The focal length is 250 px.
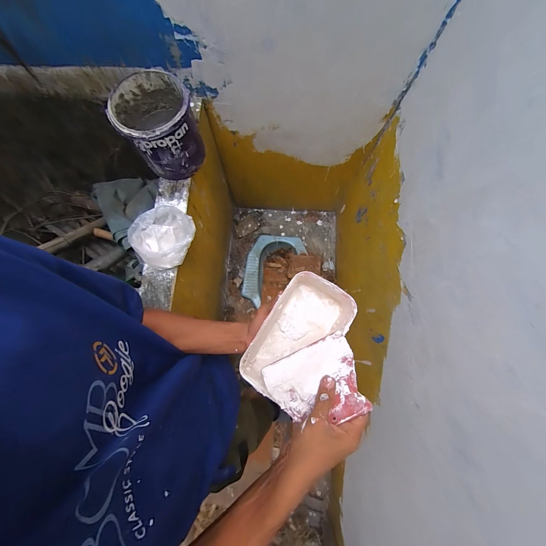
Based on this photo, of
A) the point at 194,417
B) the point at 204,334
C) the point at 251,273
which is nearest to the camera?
the point at 194,417

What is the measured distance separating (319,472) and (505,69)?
0.660 metres

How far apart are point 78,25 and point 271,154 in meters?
0.642

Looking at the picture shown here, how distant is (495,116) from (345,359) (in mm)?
480

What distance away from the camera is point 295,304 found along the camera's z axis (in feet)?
1.421

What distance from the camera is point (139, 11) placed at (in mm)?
582

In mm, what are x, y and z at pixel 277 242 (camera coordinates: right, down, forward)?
(27, -176, 1427)

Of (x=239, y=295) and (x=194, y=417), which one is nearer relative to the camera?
(x=194, y=417)

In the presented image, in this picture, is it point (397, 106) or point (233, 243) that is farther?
point (233, 243)

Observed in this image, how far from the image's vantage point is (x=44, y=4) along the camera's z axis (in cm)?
58.2

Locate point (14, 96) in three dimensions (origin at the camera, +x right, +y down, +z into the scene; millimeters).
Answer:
(-841, -572, 801)

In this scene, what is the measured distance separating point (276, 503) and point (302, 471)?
0.140ft

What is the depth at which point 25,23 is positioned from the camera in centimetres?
61.7

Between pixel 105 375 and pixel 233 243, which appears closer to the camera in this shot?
pixel 105 375

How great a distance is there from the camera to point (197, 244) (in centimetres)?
81.0

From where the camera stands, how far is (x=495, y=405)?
39.2 cm

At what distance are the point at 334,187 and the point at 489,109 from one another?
0.745 meters

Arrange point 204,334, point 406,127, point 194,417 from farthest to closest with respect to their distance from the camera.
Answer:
point 406,127, point 204,334, point 194,417

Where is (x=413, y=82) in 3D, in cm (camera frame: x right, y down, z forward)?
(39.5, -53.4, 69.0)

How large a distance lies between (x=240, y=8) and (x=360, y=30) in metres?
0.286

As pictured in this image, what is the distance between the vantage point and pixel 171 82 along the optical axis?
0.609 meters

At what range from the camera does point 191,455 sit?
0.331 meters

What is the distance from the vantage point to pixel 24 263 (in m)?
0.219
